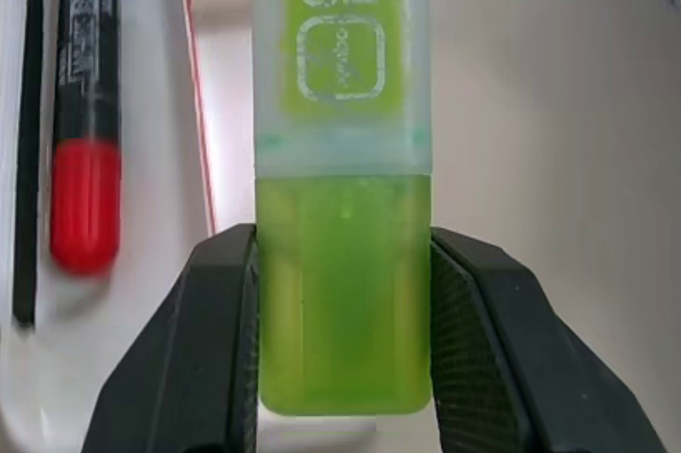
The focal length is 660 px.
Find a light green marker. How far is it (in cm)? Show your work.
Location: (340, 124)
Edge pixels: (253, 106), (430, 102)
Size in the image = sqrt((430 - 253)**2 + (106 - 102)**2) = 177 px
Real size ~ 2.5 cm
Distance from the camera = focal length * real size / size in the image = 660 * 2.5 / 177 = 9.3 cm
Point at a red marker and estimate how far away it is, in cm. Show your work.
Location: (85, 92)
Edge pixels: (55, 91), (119, 91)
Size in the image = 119 - 55 = 64 px
Real size ~ 1.6 cm
Distance from the camera = focal length * real size / size in the image = 660 * 1.6 / 64 = 16.5 cm
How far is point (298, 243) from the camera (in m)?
0.092
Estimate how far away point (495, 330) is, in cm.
6.9
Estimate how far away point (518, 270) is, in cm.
7.8
